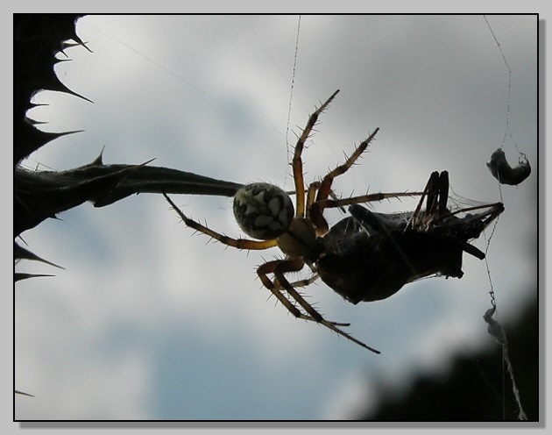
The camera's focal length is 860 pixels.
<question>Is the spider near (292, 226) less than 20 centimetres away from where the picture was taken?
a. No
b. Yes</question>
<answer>b</answer>
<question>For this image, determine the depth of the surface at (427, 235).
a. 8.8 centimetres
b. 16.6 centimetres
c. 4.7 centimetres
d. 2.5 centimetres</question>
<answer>a</answer>
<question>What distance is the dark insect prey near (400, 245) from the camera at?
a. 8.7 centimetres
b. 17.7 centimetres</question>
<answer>a</answer>
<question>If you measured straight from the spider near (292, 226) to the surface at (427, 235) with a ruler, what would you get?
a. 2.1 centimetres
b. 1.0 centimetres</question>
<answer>a</answer>
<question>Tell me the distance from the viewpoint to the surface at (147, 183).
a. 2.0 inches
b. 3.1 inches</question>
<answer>b</answer>
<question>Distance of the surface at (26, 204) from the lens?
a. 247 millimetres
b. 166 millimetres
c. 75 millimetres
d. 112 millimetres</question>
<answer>c</answer>
